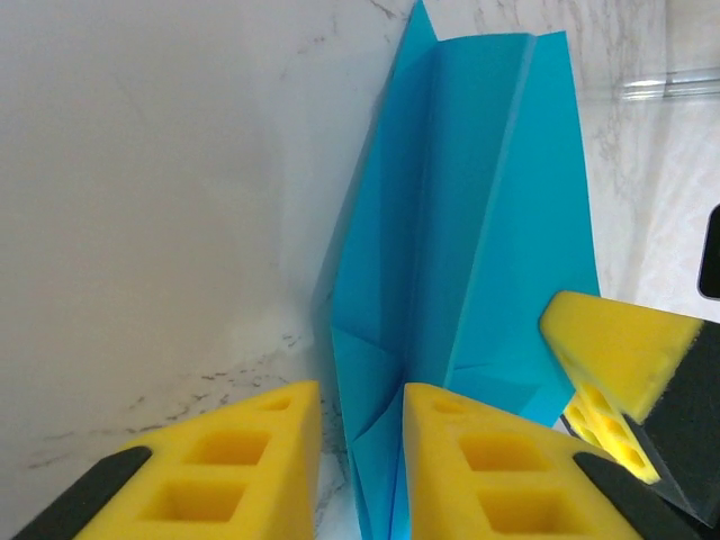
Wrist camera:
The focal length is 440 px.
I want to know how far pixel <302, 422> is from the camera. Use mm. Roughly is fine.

72 millimeters or so.

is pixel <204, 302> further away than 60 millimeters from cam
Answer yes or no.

Yes.

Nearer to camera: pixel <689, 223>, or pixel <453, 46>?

It looks like pixel <453, 46> is nearer.

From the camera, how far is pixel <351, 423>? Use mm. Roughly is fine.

Its depth is about 119 millimeters.

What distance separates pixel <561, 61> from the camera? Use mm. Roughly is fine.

Its depth is about 135 millimeters.

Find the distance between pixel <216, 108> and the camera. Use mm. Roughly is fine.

It's roughly 84 millimeters from the lens.

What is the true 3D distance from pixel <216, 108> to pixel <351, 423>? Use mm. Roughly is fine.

85 millimeters or so.

